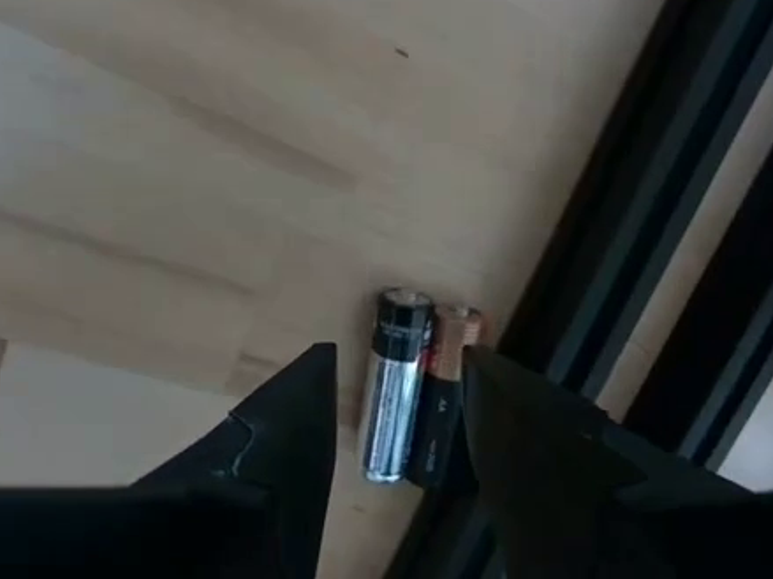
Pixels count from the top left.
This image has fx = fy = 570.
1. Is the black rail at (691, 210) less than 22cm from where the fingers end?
yep
